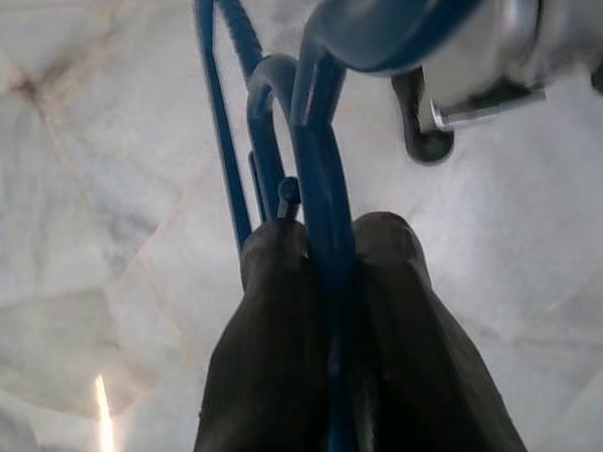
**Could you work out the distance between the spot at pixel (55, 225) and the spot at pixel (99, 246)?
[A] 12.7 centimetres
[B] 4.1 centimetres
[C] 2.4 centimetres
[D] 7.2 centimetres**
[D]

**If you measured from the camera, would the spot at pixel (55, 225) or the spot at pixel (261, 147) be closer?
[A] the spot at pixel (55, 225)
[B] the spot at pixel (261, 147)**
[B]

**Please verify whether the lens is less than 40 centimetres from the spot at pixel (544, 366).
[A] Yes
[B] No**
[B]

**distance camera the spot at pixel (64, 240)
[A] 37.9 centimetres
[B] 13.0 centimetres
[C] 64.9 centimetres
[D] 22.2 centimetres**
[C]

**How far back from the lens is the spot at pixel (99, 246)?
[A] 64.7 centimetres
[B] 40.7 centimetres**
[A]

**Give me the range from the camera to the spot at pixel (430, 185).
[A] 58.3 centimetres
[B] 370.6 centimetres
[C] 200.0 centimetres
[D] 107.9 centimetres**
[A]

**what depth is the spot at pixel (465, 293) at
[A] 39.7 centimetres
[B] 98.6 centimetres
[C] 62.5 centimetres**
[C]

